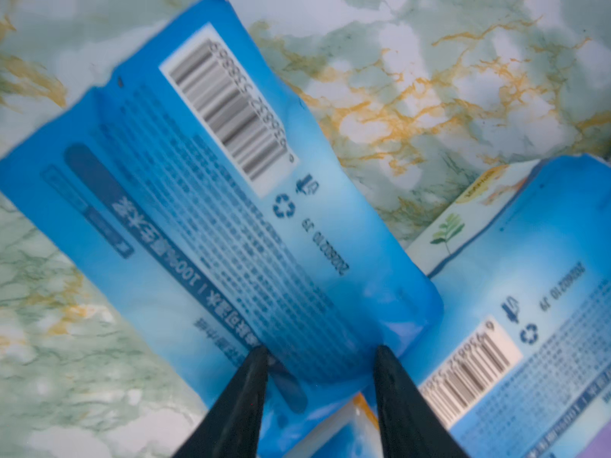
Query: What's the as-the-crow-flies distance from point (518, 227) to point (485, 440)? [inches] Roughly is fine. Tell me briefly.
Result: Looks like 3 in.
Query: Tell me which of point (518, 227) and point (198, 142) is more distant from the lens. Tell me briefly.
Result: Point (518, 227) is further away.
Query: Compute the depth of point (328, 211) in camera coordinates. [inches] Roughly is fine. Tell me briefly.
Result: The camera is 3 in from point (328, 211).
